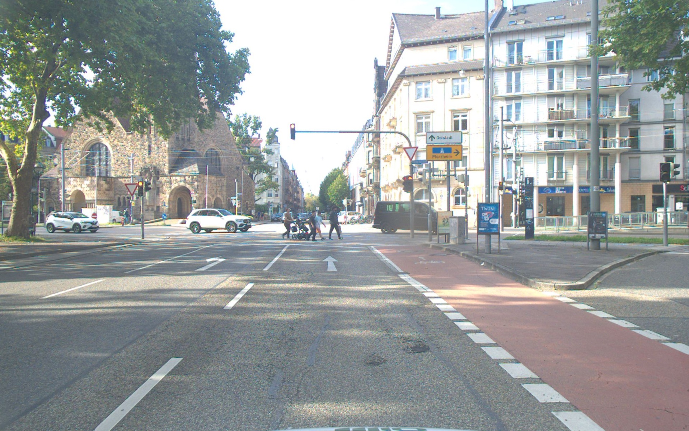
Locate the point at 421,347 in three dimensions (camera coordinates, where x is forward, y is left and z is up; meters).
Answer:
(6.54, -0.81, -1.46)

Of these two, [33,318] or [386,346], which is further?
[33,318]

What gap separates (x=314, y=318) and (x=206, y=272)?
6.66 meters

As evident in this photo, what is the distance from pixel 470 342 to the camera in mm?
6751

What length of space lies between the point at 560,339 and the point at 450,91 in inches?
2205

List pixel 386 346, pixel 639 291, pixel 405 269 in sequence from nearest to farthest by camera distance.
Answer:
pixel 386 346 < pixel 639 291 < pixel 405 269

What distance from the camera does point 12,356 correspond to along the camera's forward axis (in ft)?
20.1

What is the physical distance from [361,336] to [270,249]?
49.1 ft

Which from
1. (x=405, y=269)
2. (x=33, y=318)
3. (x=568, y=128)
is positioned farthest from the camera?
(x=568, y=128)

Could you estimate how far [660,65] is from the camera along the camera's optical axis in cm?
1623

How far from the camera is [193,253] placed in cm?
2117

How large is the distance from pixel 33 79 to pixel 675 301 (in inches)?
1282

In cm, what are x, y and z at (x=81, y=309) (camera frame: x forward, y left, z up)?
(909, 421, -145)

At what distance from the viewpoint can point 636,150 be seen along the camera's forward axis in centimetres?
5799

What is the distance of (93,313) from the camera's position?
8.61 m

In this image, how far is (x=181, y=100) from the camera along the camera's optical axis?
33.9 meters

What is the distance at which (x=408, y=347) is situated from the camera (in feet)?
21.1

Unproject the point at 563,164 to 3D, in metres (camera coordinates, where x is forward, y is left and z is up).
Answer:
(57.10, -21.04, 4.45)

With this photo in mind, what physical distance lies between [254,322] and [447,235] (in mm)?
17550

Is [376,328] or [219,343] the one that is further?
[376,328]

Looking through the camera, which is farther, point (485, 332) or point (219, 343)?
point (485, 332)

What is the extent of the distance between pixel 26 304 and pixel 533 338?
8060 mm

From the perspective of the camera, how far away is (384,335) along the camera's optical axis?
7.09 metres
